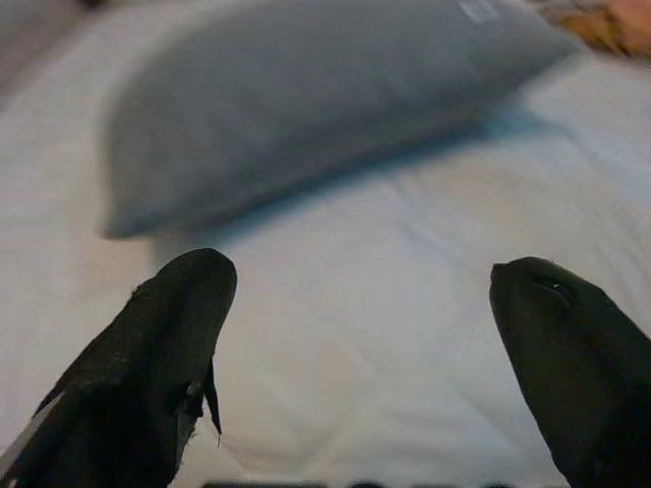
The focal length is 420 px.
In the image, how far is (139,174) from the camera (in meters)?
0.299

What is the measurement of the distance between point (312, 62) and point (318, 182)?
11.2 cm

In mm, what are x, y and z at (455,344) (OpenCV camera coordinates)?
(85, 67, 276)

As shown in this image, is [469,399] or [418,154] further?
[418,154]

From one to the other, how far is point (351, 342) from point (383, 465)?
0.079 metres

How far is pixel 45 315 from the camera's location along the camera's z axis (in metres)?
0.348

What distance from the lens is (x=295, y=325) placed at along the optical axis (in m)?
0.301

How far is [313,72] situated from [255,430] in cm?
25.9

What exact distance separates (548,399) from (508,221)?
0.903 feet

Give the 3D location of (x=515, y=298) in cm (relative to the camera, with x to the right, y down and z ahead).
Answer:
(4.0, 1.2, 8.8)

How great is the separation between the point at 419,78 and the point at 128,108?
0.742 feet

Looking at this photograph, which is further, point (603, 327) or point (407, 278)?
point (407, 278)

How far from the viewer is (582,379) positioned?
67 mm

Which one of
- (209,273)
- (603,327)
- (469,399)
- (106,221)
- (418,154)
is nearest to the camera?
(603,327)

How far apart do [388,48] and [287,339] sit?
233 millimetres

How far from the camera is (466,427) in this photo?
259 mm

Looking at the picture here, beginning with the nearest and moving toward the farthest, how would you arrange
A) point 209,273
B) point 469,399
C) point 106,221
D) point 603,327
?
1. point 603,327
2. point 209,273
3. point 469,399
4. point 106,221

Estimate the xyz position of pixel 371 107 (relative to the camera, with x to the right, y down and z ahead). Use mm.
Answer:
(34, -107, 322)

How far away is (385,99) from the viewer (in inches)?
12.66

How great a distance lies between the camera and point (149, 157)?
30.1 centimetres

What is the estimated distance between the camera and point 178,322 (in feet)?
0.229

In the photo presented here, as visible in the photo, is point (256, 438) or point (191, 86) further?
point (191, 86)

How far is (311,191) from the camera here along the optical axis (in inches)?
15.20
